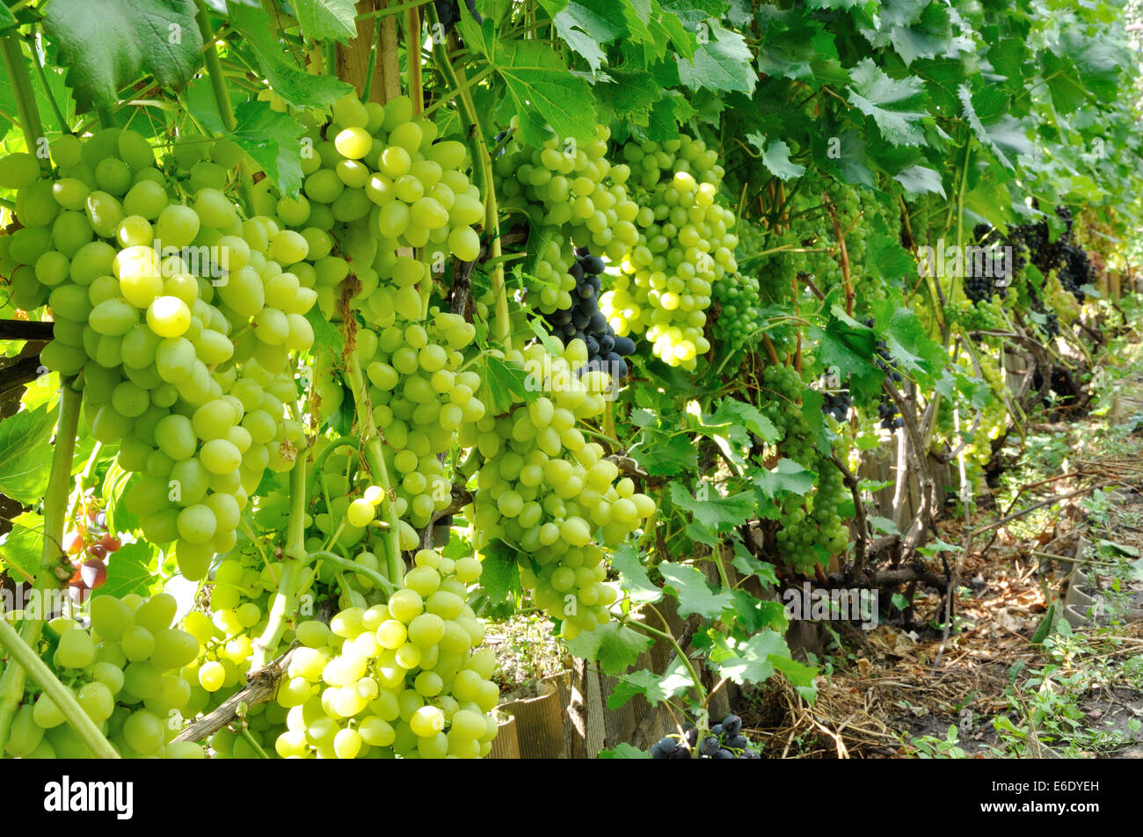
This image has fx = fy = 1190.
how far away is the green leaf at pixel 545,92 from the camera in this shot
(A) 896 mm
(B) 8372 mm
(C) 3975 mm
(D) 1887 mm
(A)
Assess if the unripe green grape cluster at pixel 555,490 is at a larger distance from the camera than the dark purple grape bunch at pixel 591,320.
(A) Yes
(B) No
(B)
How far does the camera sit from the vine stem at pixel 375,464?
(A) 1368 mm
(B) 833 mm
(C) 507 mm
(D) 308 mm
(B)
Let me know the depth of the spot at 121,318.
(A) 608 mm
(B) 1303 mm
(A)
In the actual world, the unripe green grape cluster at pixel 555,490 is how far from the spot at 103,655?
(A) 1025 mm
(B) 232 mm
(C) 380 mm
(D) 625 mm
(C)
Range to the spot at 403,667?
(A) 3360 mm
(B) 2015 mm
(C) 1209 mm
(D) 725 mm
(D)
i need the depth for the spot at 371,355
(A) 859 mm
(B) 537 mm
(A)
